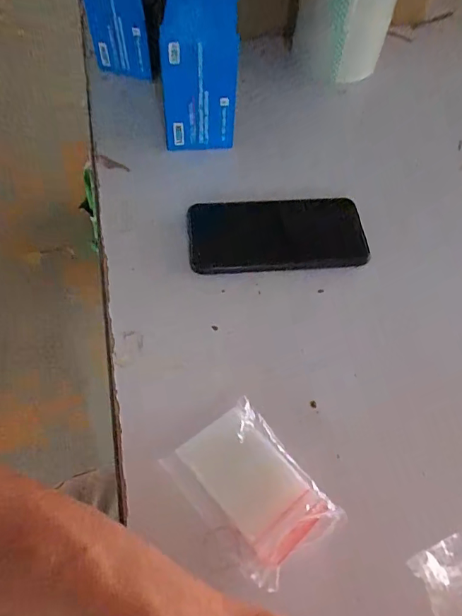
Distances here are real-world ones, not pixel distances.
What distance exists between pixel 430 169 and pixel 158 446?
16.82 inches

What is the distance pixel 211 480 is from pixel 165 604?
88 millimetres

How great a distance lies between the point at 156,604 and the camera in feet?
0.771

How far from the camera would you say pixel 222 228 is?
17.97 inches

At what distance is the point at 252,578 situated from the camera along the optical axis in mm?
279

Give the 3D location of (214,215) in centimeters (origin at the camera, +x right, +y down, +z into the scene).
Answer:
(-1.6, -8.8, 45.1)

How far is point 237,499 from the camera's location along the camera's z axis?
30.8 centimetres

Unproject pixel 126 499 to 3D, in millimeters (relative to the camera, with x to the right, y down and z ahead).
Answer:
(-69, 127, 313)

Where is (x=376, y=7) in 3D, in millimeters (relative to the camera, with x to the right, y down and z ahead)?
(173, -358, 562)

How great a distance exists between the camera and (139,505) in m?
0.310

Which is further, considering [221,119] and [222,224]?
[221,119]

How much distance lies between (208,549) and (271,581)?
0.044m

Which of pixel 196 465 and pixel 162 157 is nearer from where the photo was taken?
pixel 196 465

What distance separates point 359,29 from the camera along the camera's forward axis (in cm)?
57.4

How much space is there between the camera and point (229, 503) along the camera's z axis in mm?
308

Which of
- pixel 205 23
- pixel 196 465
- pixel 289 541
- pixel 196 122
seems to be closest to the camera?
pixel 289 541

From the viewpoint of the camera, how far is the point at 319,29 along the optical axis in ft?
1.928

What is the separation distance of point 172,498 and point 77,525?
6.7cm

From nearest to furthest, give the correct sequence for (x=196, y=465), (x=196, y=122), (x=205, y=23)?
(x=196, y=465) < (x=205, y=23) < (x=196, y=122)

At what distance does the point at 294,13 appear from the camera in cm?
58.6

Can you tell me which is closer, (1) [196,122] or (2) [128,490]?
(2) [128,490]

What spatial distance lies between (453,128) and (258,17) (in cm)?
25.0

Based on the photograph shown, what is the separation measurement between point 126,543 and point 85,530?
0.024 metres
